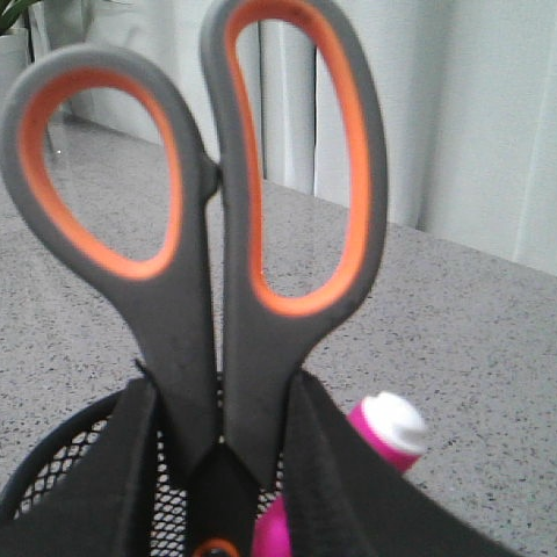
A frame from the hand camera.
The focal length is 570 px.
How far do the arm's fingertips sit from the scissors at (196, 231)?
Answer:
Looks like 43 millimeters.
